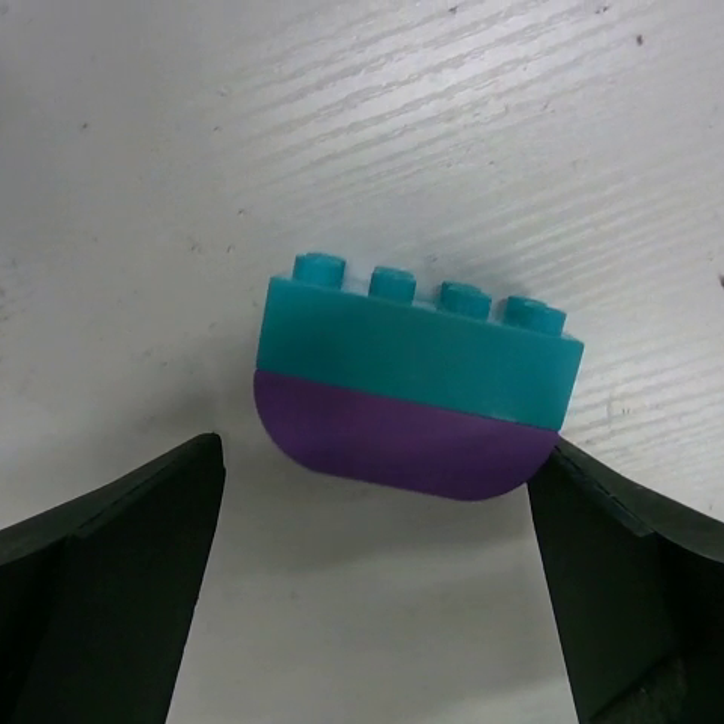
Which way should I jog the tool to line it up with the teal lego at (438, 353), left or right?
Right, no doubt.
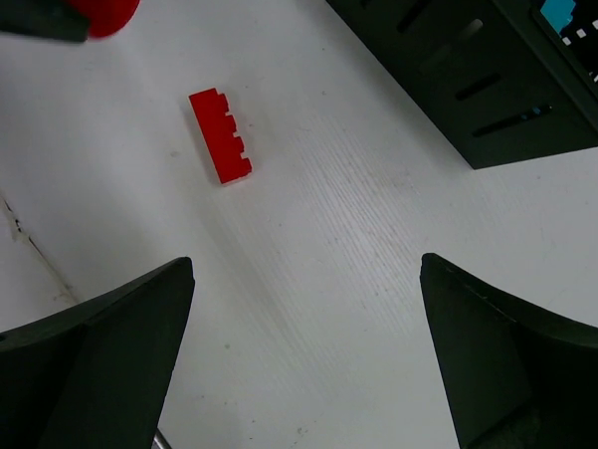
Which way should I jog the tool to line it up with the red lego at (217, 125), left or right?
Left, no doubt.
